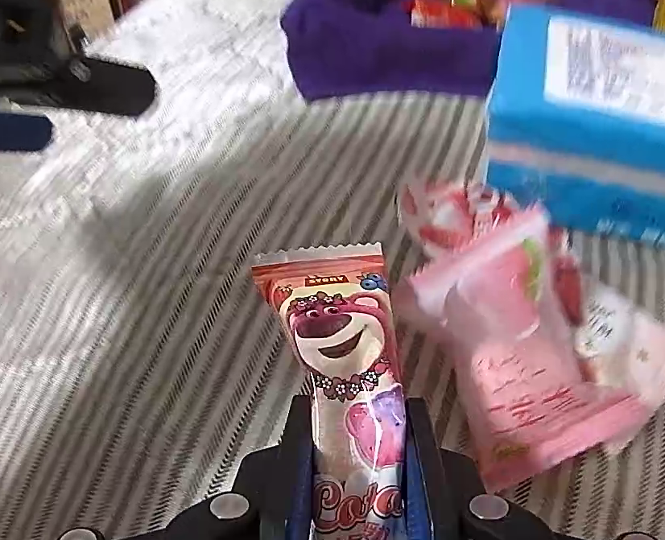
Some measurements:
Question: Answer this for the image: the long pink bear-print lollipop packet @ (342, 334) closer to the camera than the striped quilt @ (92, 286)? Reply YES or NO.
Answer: YES

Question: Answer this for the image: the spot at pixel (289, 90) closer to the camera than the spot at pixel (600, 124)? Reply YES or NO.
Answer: NO

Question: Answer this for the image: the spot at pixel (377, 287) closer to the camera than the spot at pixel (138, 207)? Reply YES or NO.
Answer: YES

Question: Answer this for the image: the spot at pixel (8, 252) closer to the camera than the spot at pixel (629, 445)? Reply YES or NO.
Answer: NO

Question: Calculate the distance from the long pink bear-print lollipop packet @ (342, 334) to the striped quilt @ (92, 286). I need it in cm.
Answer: My estimate is 15.0 cm.

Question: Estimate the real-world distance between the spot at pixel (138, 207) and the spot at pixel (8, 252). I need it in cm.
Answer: approx 8.9 cm

